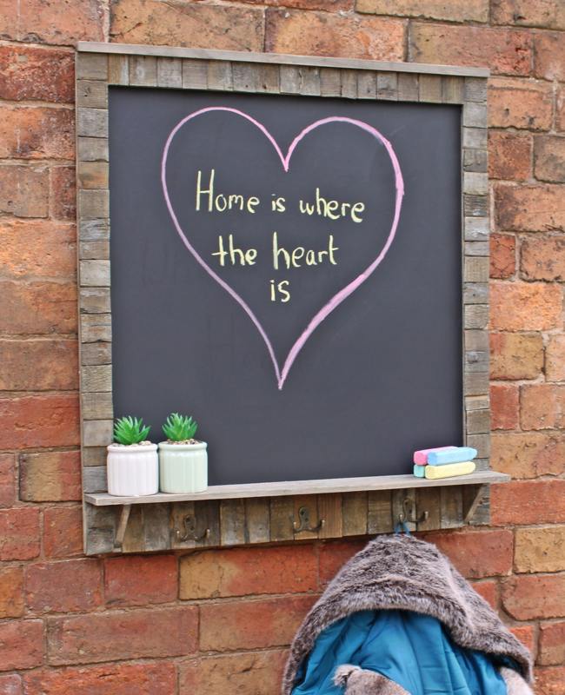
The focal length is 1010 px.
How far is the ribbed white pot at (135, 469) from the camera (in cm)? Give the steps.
Endpoints: (133, 444), (133, 497)
Real span ≈ 11.7 cm
Span in pixels = 497 - 444 = 53 px
Distance = focal length · real span / span in pixels = 1010 · 11.7 / 53 = 223.0 cm
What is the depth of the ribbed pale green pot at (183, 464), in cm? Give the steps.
Endpoints: (183, 442), (183, 494)
Real span ≈ 11.7 cm
Span in pixels = 494 - 442 = 52 px
Distance = focal length · real span / span in pixels = 1010 · 11.7 / 52 = 227.2 cm
